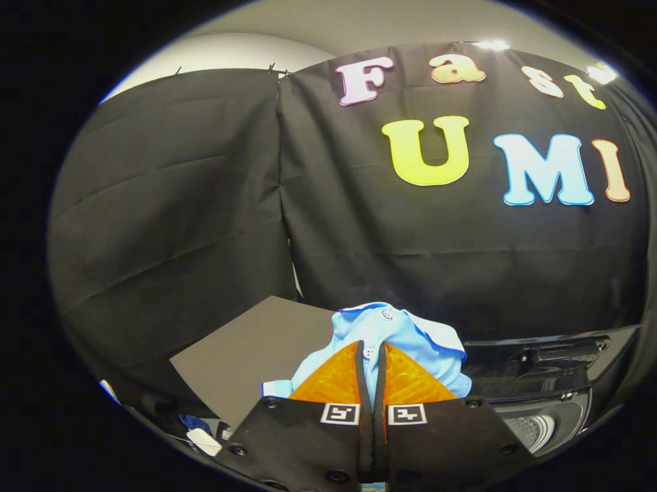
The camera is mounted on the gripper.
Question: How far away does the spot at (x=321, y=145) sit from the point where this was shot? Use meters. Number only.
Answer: 0.906

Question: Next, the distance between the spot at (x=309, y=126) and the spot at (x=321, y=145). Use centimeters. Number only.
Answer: 14.0

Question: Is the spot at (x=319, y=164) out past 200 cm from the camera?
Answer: Nope.

